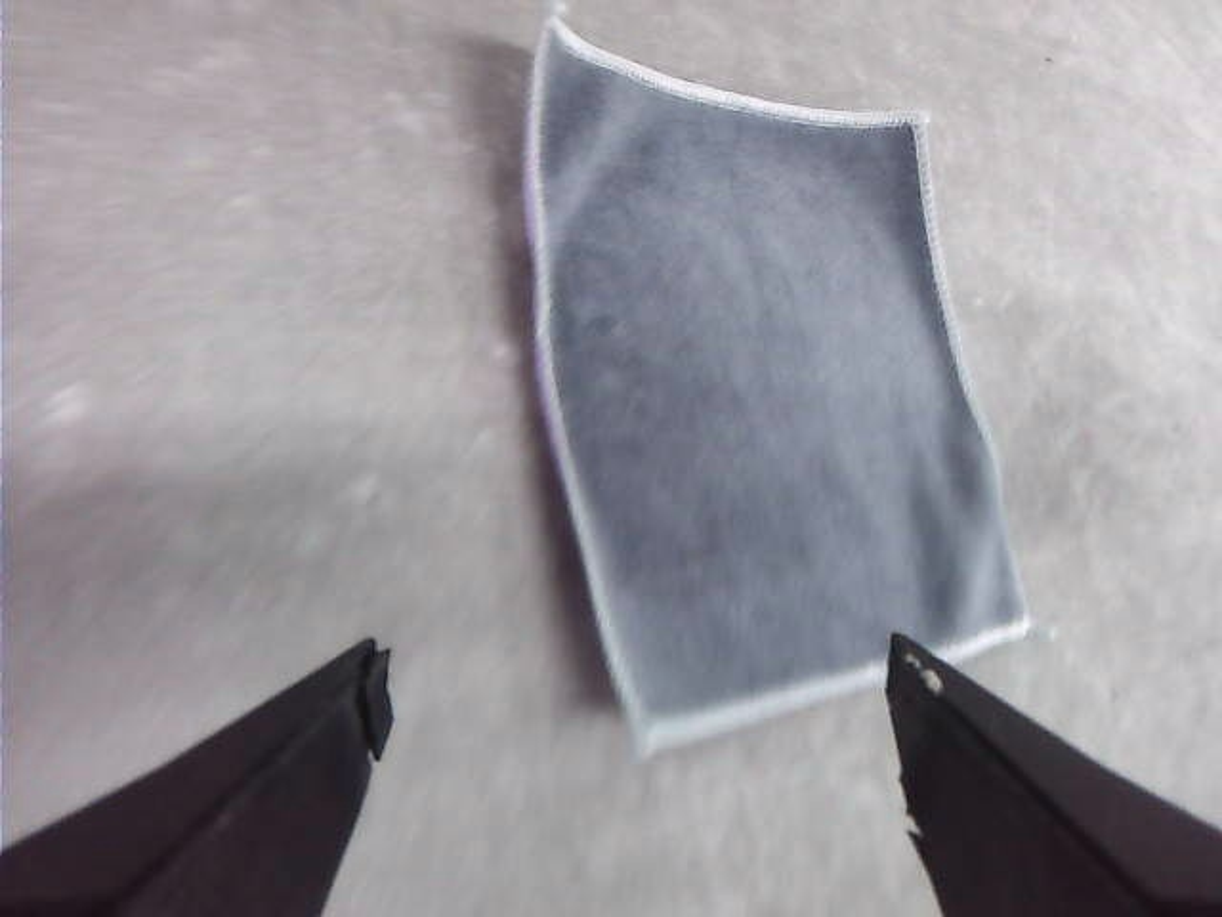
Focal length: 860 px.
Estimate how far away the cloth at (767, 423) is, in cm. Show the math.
Actual size ≈ 26.2 cm
Edge pixels: (698, 87), (823, 695)
Size in pixels = √((823 - 698)² + (695 - 87)²) = 621 px
Depth = focal length × actual size / size in pixels = 860 × 26.2 / 621 = 36.3 cm
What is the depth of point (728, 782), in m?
0.290
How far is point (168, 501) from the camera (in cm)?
23.1
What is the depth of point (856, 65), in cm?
45.4
